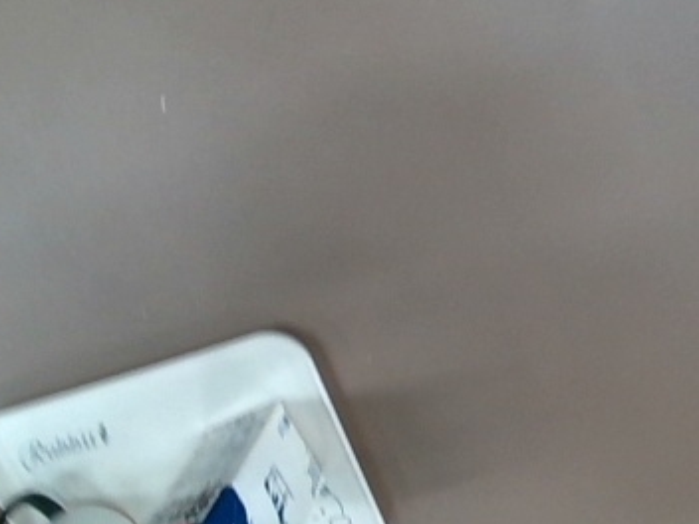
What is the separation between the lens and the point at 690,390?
21.09 inches

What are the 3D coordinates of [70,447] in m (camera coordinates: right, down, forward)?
(-0.225, 0.152, 0.655)

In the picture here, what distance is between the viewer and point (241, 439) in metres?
0.570

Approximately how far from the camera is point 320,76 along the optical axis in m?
0.521

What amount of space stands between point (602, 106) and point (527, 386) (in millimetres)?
211

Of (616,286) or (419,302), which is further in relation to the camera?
(419,302)

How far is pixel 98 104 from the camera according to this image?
0.560 m

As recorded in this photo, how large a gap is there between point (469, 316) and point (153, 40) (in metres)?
0.287

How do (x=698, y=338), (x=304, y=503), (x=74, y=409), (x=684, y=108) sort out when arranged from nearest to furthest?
1. (x=684, y=108)
2. (x=698, y=338)
3. (x=304, y=503)
4. (x=74, y=409)

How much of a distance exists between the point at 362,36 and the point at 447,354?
0.764ft

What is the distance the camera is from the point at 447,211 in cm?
53.2

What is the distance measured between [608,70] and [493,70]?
0.074 m

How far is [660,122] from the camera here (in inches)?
19.00

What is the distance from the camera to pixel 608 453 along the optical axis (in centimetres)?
56.5

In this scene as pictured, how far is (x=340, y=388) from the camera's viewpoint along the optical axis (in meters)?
0.594

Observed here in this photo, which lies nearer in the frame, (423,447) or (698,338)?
(698,338)

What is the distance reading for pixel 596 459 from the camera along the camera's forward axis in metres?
0.569

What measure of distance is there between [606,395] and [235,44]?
0.361 m

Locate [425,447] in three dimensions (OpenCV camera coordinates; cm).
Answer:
(6.0, 14.5, 59.6)

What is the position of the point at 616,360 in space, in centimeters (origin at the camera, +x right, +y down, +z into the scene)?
(19.4, 7.2, 54.0)

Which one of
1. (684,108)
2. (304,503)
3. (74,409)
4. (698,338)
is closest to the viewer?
(684,108)

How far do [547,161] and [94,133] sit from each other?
1.039 feet

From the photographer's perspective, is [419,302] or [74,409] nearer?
[419,302]
